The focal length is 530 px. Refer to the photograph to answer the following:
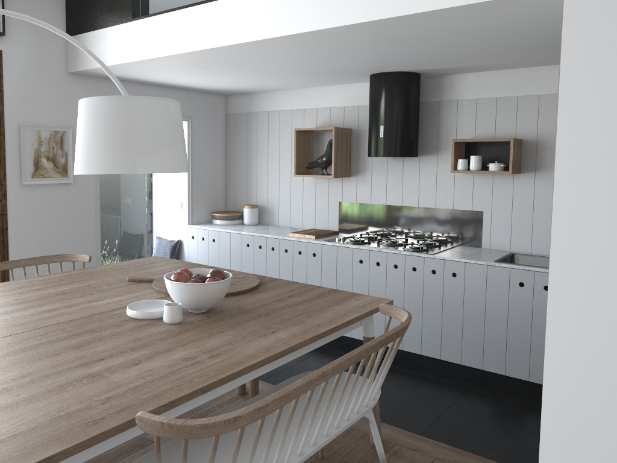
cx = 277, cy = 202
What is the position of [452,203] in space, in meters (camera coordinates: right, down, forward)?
(1.45, 0.00, 4.41)

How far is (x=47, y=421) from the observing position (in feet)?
4.69

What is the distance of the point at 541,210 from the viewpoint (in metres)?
3.99

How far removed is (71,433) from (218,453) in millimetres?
609

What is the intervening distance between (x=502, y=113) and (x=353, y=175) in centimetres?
141

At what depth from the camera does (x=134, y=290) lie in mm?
2844

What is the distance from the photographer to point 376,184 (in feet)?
15.8

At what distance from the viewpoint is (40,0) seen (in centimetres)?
422

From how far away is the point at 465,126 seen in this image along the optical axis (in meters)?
4.30

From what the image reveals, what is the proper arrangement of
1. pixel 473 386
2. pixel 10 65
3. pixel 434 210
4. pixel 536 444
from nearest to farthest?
pixel 536 444, pixel 473 386, pixel 10 65, pixel 434 210

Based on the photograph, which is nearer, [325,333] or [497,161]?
[325,333]

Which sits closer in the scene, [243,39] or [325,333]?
[325,333]

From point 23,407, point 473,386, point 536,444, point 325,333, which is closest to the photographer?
point 23,407

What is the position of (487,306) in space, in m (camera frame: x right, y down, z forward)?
(1.47, 0.72, 3.71)

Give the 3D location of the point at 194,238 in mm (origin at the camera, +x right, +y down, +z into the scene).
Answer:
(-860, 368, 5530)

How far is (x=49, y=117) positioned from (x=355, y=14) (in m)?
2.78

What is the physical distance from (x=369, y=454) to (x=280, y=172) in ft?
10.8

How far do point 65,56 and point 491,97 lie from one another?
3.46 meters

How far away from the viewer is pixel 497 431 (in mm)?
3146

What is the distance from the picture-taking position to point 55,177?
4.38 m

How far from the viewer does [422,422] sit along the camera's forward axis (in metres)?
3.24

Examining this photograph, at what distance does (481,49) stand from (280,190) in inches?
103

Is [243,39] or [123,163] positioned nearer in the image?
[123,163]
